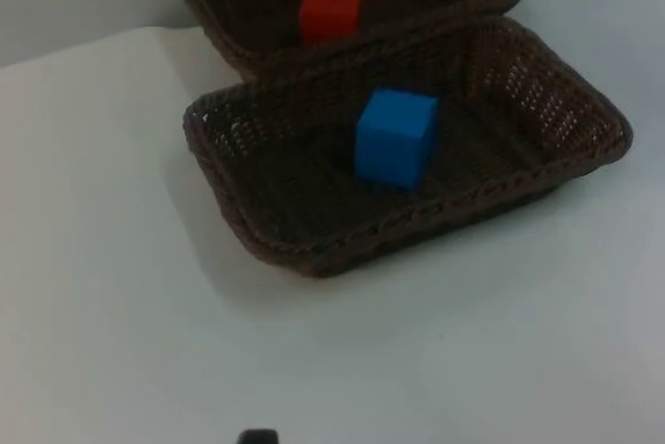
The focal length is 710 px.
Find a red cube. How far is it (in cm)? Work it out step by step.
Position in the image: (329, 15)
Edges: (300, 16), (358, 16)
Size in pixels = 358 − 300 = 58 px
Physical size ≈ 5.0 cm
Depth = focal length × physical size / size in pixels = 710 × 5.0 / 58 = 61.2 cm
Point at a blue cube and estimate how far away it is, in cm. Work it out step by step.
Position in the image: (395, 134)
Edges: (386, 182), (404, 92)
Size in pixels = √((404 − 386)² + (182 − 92)²) = 92 px
Physical size ≈ 6.8 cm
Depth = focal length × physical size / size in pixels = 710 × 6.8 / 92 = 52.5 cm
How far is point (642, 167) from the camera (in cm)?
57.0
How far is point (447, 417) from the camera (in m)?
0.438
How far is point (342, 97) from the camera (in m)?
0.587
